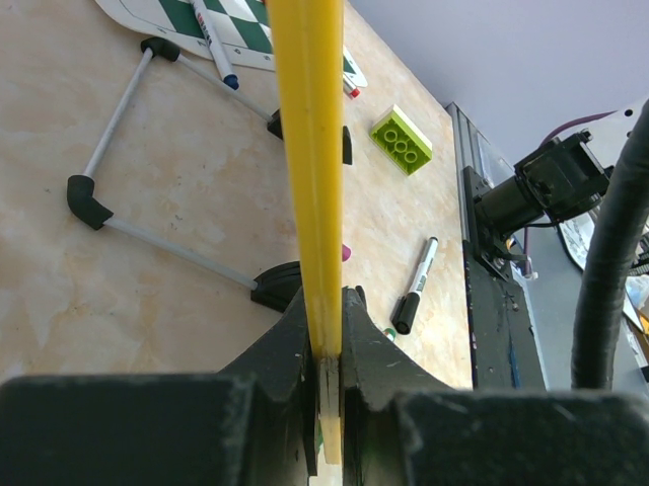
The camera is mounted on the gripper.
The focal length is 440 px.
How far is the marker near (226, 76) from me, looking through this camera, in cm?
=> 31.2 centimeters, roughly.
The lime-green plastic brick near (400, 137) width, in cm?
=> Probably around 4.2 centimeters.
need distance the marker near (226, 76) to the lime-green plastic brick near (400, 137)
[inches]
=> Somewhere around 8.5 inches.
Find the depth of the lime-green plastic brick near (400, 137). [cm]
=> Somewhere near 46.7 centimeters.
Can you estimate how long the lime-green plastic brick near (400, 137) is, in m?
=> It's about 0.068 meters long.
